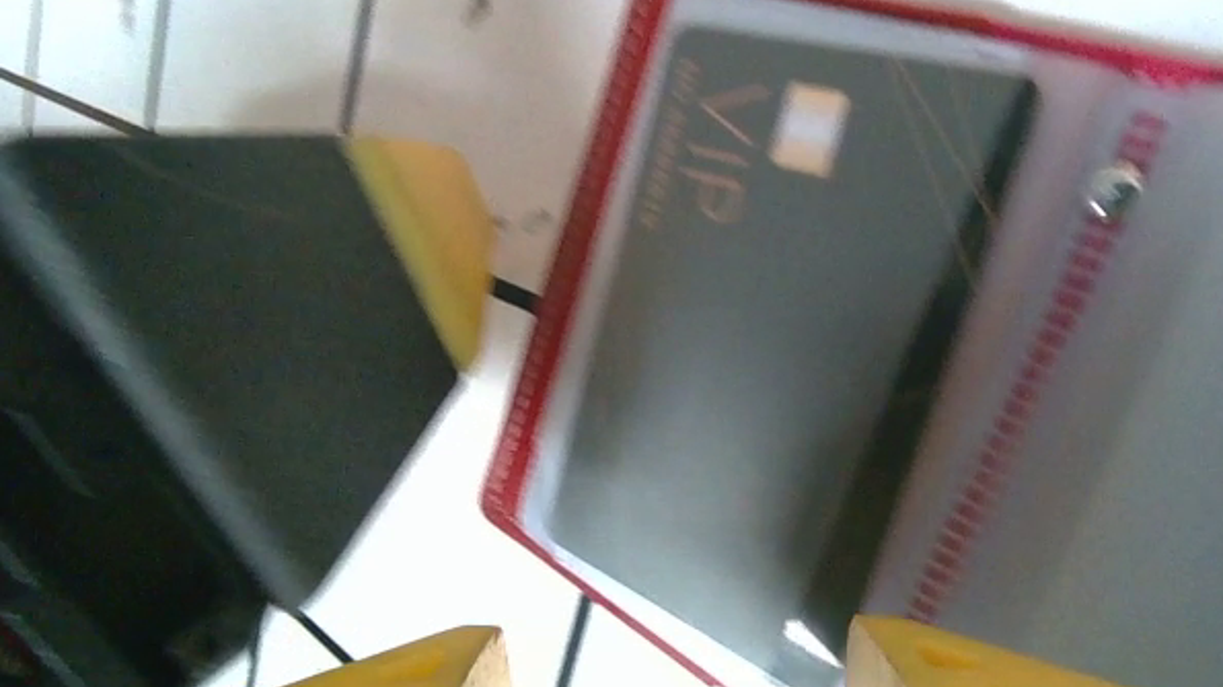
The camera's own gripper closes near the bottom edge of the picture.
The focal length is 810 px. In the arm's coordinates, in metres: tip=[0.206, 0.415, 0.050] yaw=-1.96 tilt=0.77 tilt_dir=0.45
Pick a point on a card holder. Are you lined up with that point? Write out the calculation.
Card holder: at (1211, 379)
Spot straight below the gripper: (817, 594)
Offset right in the image ≈ 0.051 m
Offset up in the image ≈ 0.032 m
Image right, in the arm's axes = (cos(yaw), sin(yaw)) = (cos(-1.96), sin(-1.96)) = (-0.379, -0.925)
Image up, in the arm's axes = (-sin(yaw), cos(yaw)) = (0.925, -0.379)
Move = offset right · image right + offset up · image up = 0.051 · (-0.379, -0.925) + 0.032 · (0.925, -0.379) = (0.010, -0.059) m
Target = tip + move = (0.206, 0.415) + (0.010, -0.059) = (0.216, 0.356) m
Distance to move = √(0.010² + (-0.059)²) = 0.060 m
Lined up (within 0.02 m)? 0.060 ≥ 0.02, so no
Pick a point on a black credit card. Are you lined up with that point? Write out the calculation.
Black credit card: at (767, 332)
Spot straight below the gripper: (817, 594)
Offset right in the image ≈ -0.006 m
Offset up in the image ≈ 0.039 m
Image right, in the arm's axes = (cos(yaw), sin(yaw)) = (cos(-1.96), sin(-1.96)) = (-0.379, -0.925)
Image up, in the arm's axes = (-sin(yaw), cos(yaw)) = (0.925, -0.379)
Move = offset right · image right + offset up · image up = -0.006 · (-0.379, -0.925) + 0.039 · (0.925, -0.379) = (0.038, -0.009) m
Target = tip + move = (0.206, 0.415) + (0.038, -0.009) = (0.244, 0.406) m
Distance to move = √(0.038² + (-0.009)²) = 0.039 m
Lined up (within 0.02 m)? 0.039 ≥ 0.02, so no
